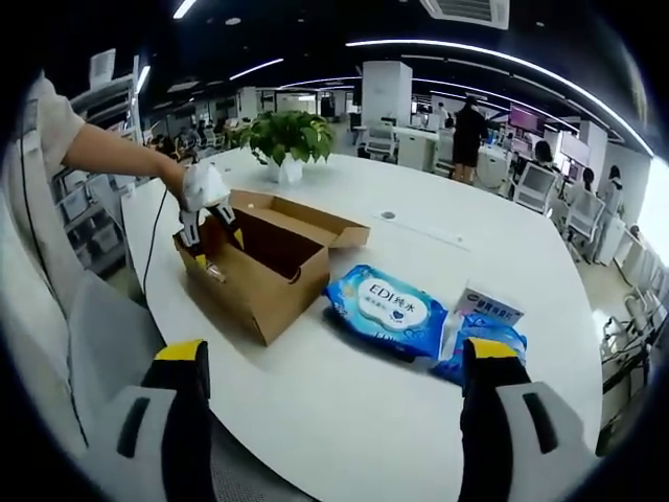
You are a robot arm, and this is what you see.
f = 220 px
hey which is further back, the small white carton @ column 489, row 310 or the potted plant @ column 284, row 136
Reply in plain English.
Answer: It's the potted plant.
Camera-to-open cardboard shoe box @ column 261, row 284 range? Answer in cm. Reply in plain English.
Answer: That's 38.5 centimetres.
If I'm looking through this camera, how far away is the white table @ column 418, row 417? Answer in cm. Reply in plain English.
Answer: The white table @ column 418, row 417 sits about 19.5 centimetres away.
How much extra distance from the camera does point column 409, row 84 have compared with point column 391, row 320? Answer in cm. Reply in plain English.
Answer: Point column 409, row 84 is 403.0 centimetres farther back.
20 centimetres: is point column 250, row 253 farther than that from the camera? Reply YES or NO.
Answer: YES
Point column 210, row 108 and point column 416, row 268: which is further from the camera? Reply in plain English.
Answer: The farther one is point column 210, row 108.
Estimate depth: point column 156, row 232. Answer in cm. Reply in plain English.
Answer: Around 54.9 centimetres.
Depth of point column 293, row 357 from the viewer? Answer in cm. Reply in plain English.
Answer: About 27.4 centimetres from the camera.
